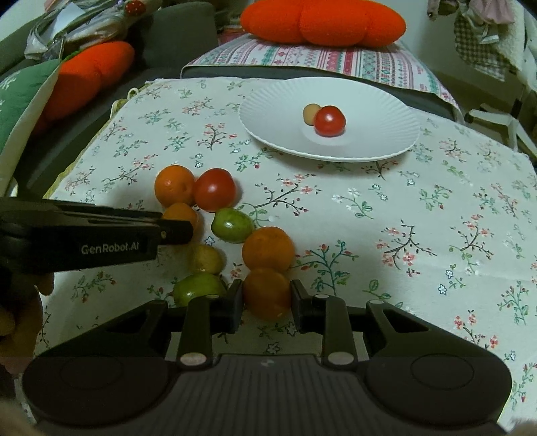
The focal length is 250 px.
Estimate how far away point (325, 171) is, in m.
0.250
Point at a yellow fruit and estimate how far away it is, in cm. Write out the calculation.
Position in the image: (206, 258)
Endpoints: (192, 257), (225, 261)
Apparent size = √((225 - 192)² + (261 - 257)²) = 33 px
Actual size ≈ 2.5 cm
Distance = focal length · actual size / apparent size = 250 · 2.5 / 33 = 18.9 cm
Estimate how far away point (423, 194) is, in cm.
22.6
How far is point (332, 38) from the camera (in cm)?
34.2
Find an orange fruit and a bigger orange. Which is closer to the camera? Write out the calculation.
Orange fruit: at (266, 292), depth ≈ 12.9 cm
Bigger orange: at (268, 248), depth ≈ 16.7 cm
Depths: 12.9 < 16.7
Closer to the camera: orange fruit
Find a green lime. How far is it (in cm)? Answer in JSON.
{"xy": [197, 288], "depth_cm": 15.7}
